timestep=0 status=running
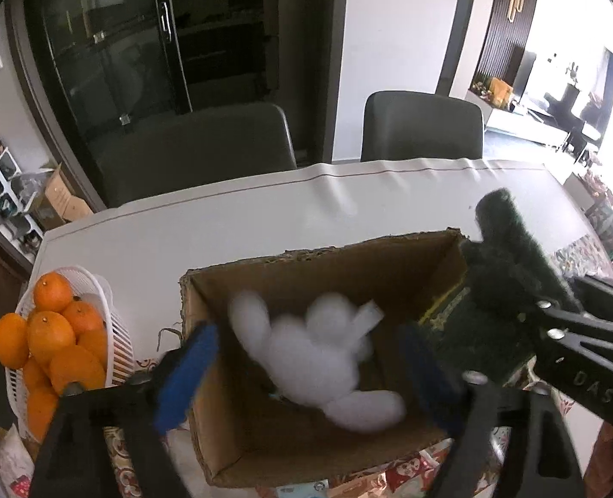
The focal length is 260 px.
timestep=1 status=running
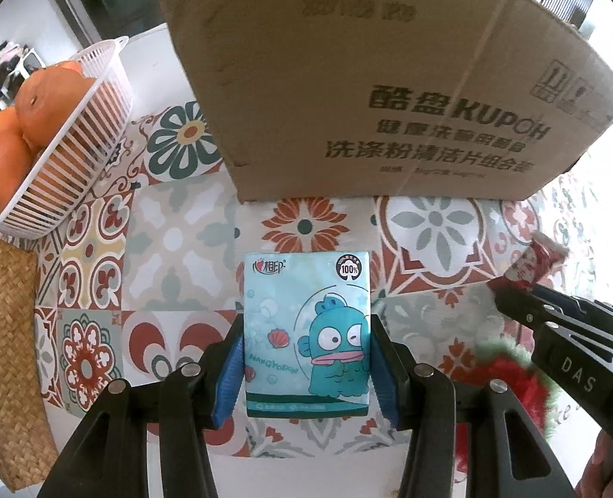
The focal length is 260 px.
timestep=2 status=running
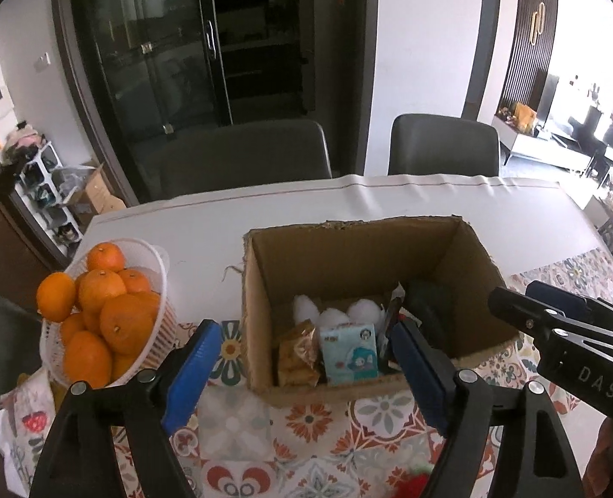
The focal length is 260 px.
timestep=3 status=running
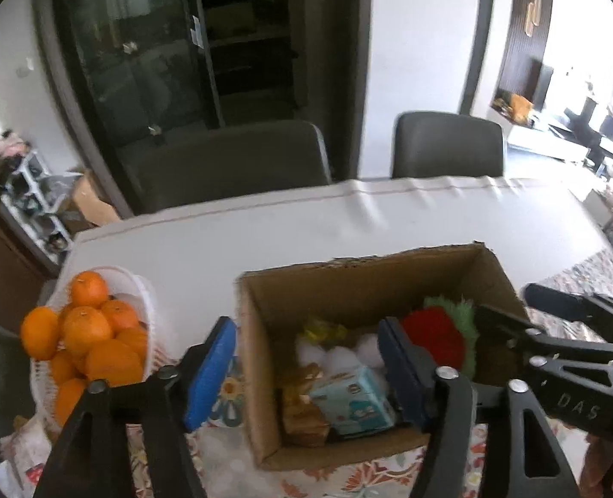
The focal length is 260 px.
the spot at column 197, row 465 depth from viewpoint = 21 centimetres
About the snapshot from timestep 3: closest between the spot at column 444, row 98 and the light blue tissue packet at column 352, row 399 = the light blue tissue packet at column 352, row 399
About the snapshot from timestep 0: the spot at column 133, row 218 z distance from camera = 40 centimetres
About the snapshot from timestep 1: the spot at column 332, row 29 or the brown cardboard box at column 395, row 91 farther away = the brown cardboard box at column 395, row 91
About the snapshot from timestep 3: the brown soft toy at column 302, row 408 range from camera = 22 centimetres
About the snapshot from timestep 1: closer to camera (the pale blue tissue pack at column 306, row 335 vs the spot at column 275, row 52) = the spot at column 275, row 52
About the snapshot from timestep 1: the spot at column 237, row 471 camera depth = 12 centimetres
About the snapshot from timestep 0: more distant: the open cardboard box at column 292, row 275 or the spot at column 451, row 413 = the open cardboard box at column 292, row 275
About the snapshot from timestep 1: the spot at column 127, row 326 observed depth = 15 centimetres
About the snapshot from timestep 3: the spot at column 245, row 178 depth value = 48 centimetres
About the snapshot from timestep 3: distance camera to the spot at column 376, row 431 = 19 centimetres
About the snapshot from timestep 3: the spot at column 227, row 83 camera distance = 247 centimetres
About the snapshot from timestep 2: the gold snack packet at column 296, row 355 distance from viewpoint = 26 centimetres
